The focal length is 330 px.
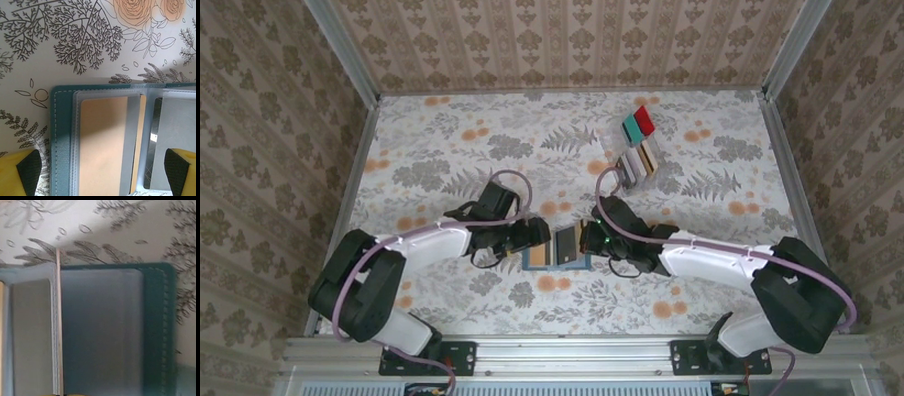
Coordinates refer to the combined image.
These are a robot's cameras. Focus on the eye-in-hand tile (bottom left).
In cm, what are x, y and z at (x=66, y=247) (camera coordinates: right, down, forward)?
(-1.6, -2.6, 16.6)

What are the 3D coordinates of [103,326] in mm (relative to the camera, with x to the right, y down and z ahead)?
(2, 12, 146)

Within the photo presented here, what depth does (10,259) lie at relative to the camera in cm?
18.2

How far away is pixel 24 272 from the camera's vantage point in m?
0.17

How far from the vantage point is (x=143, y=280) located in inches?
5.57

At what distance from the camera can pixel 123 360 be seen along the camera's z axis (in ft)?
0.47

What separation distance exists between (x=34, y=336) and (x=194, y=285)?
0.249 feet

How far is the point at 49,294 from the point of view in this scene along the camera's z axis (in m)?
0.15

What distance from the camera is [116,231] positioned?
0.15 m

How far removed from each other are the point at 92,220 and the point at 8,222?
53mm

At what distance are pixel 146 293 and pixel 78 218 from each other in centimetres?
5.4

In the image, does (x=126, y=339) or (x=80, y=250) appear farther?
(x=80, y=250)

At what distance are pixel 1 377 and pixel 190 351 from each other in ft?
0.31

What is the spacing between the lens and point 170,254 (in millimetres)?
144

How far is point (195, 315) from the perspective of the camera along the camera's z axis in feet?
0.46
